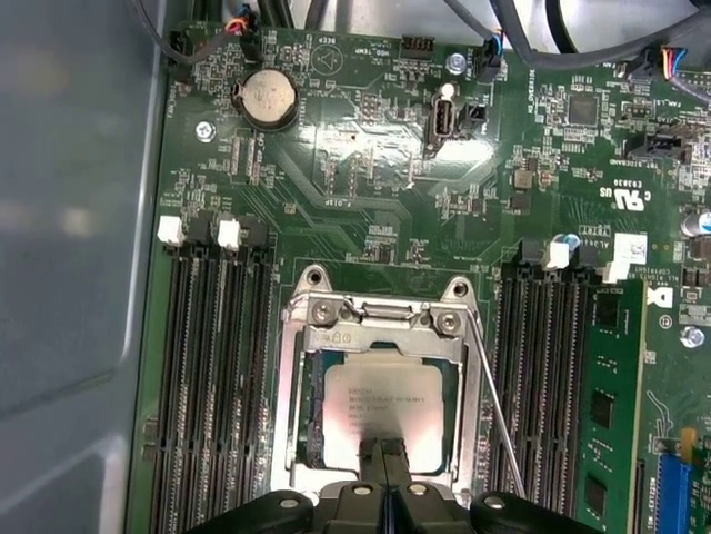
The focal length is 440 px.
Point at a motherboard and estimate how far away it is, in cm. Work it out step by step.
Position in the image: (406, 210)
Opposite edges: (418, 37), (418, 474)
Apparent size = 474 − 37 = 437 px
Physical size ≈ 16.2 cm
Depth = focal length × physical size / apparent size = 440 × 16.2 / 437 = 16.3 cm
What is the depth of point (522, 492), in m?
0.164
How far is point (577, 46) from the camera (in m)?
0.186
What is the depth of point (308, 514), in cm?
9.8
